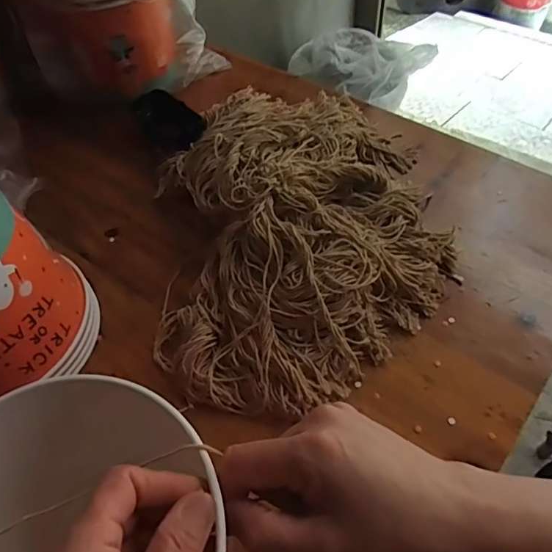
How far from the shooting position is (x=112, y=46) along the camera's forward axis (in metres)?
0.565

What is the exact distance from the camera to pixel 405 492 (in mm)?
219

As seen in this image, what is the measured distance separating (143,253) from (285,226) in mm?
164

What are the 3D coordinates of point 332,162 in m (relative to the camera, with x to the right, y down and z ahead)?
(0.057, -0.114, 0.487)

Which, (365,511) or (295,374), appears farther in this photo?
(295,374)

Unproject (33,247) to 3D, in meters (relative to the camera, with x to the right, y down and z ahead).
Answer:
(-0.181, -0.022, 0.358)

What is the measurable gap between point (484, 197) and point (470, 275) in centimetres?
10.7

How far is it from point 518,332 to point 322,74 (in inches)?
35.19

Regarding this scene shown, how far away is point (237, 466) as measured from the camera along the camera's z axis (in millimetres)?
228

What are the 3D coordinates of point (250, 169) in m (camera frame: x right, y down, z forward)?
(-0.023, -0.098, 0.447)

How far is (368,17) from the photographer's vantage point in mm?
1397

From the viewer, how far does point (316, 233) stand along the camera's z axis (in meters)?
0.408

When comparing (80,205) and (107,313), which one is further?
(80,205)

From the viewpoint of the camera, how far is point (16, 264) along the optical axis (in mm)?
337

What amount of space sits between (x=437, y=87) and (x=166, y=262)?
1724 mm

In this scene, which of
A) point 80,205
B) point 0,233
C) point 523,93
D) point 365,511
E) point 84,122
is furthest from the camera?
point 523,93

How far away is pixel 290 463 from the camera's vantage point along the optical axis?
21.9cm

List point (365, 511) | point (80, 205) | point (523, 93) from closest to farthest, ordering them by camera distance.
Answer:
point (365, 511), point (80, 205), point (523, 93)

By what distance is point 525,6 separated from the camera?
7.369 ft

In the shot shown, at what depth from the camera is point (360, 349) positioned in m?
0.401

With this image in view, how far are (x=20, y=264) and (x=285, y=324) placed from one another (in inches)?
7.97

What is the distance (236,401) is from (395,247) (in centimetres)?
19.8

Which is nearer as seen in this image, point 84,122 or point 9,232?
point 9,232
